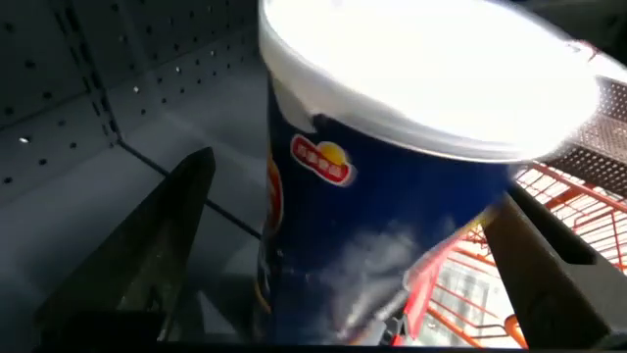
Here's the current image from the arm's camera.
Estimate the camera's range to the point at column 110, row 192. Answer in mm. 253 millimeters or so.
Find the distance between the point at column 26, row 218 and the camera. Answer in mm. The camera is 223 millimeters from the point at column 26, row 218.
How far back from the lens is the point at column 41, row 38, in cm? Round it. Maybe 21 centimeters.
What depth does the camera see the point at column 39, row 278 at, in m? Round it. Estimated at 0.20 meters.
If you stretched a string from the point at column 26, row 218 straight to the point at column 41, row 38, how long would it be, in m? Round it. My estimate is 0.12 meters.
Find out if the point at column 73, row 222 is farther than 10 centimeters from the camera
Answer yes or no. Yes.
